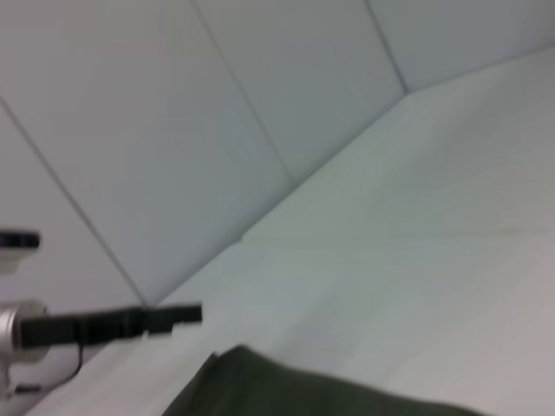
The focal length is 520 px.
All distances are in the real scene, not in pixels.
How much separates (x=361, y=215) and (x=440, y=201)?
13.6 cm

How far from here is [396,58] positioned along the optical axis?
3.997ft

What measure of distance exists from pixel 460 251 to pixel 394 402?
21.0 cm

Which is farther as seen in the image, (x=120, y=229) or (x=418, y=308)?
(x=120, y=229)

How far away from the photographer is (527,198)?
56.5 centimetres

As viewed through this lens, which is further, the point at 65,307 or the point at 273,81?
the point at 273,81

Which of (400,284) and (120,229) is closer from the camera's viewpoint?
(400,284)

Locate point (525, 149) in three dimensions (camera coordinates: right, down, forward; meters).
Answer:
(0.307, -0.077, 0.670)

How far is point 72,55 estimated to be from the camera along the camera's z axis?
2.829 ft

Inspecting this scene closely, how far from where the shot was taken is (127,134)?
0.914 metres

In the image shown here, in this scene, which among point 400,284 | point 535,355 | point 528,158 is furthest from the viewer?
point 528,158

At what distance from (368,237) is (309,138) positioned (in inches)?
18.76

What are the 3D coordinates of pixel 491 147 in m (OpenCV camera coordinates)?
(0.289, -0.087, 0.734)

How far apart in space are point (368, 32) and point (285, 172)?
1.268 ft

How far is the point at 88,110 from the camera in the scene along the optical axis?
878mm

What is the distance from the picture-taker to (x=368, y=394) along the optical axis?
1.342ft

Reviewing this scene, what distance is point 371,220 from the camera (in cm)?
73.7

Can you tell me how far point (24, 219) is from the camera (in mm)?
826

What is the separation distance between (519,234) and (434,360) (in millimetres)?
171

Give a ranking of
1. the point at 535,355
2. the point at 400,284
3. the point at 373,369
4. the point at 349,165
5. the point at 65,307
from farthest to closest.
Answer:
the point at 349,165 > the point at 65,307 > the point at 400,284 > the point at 373,369 > the point at 535,355

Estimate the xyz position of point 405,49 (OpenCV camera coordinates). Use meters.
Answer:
(0.276, -0.362, 1.189)

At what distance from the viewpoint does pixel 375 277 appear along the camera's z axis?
0.588 m

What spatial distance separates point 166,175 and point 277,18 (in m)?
0.402
